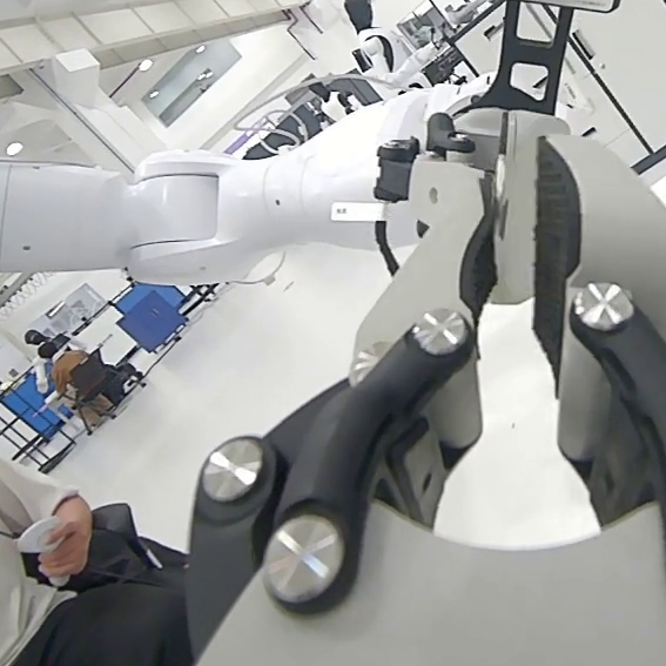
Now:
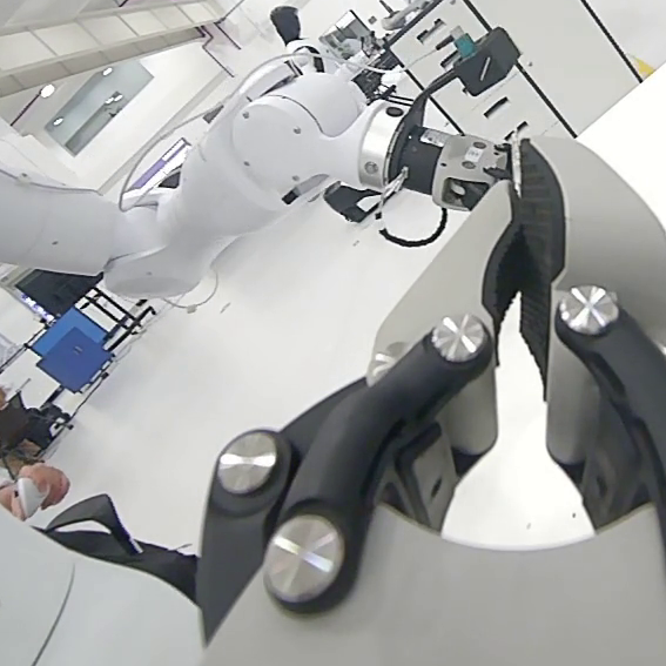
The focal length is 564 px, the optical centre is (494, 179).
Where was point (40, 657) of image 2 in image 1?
out of view
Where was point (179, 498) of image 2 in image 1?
hidden
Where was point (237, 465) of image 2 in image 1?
on the gripper
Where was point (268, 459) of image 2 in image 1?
on the gripper
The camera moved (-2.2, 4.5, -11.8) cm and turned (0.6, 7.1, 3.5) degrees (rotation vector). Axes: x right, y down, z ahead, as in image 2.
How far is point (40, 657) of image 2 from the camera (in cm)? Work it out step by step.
Match in image 1: out of view, so can't triangulate
Depth by eye ≈ 28.6 cm
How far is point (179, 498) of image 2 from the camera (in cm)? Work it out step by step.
Match in image 1: hidden, so can't triangulate
Depth by eye ≈ 277.6 cm
